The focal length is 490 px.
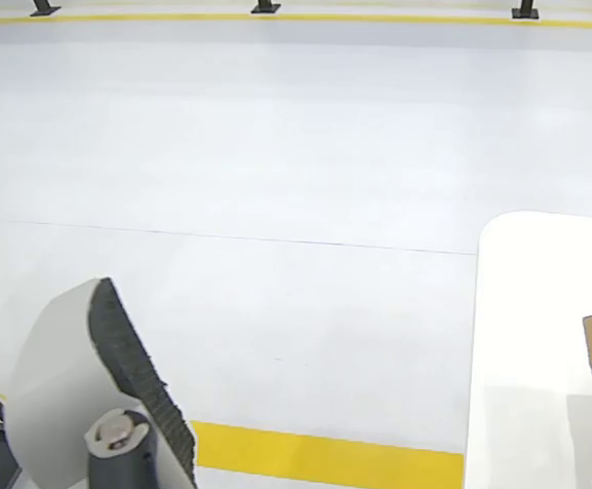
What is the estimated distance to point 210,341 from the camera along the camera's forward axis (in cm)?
129.2

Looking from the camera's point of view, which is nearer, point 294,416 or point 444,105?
point 294,416

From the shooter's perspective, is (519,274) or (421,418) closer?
(519,274)

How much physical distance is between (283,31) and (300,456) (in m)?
2.320

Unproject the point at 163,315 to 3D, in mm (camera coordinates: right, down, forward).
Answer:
(-351, 193, 1377)

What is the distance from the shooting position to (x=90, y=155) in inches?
79.76

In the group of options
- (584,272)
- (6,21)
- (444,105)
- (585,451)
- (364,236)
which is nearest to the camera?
(585,451)

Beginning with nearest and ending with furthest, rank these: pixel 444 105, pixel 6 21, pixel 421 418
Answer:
pixel 421 418, pixel 444 105, pixel 6 21

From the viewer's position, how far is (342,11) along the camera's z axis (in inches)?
112.83

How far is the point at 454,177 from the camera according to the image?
1657 mm

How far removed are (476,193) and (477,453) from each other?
4.636 feet

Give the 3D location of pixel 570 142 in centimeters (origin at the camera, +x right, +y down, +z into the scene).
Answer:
(101.7, -39.1, 172.9)

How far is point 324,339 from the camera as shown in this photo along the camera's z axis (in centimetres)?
124.5

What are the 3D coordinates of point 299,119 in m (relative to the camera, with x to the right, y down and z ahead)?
(0.017, -0.494, 2.047)

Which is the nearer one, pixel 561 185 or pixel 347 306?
pixel 347 306

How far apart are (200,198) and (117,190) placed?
12.32 inches

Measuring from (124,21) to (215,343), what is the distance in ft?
8.080

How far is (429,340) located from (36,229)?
1.307 metres

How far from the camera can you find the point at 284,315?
1.318m

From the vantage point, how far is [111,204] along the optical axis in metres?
1.777

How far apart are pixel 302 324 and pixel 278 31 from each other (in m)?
1.969

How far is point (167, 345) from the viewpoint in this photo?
1303 millimetres

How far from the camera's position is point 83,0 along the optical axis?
334.8 cm
